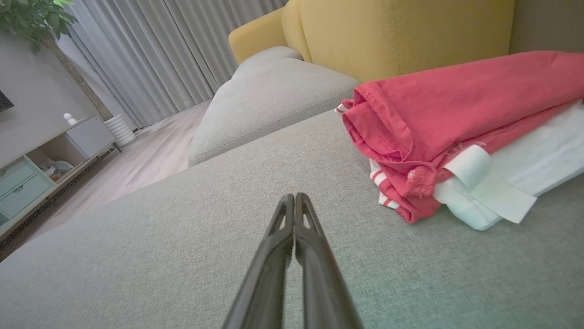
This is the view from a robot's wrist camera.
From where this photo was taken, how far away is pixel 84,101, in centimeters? The range from the camera to pixel 84,101 is 270.8 cm.
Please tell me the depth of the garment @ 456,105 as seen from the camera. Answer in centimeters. The camera is separated from the garment @ 456,105 by 17.4 cm.
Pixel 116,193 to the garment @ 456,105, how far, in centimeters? The direct distance between pixel 116,193 and the garment @ 456,105 works out to 199.8 cm.
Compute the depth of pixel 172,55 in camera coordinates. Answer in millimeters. In this image, the depth of pixel 172,55 is roughly 3143 mm.
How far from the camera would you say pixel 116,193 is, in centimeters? Pixel 116,193 is at a depth of 159.1 cm.
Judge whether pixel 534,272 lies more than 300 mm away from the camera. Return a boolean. false
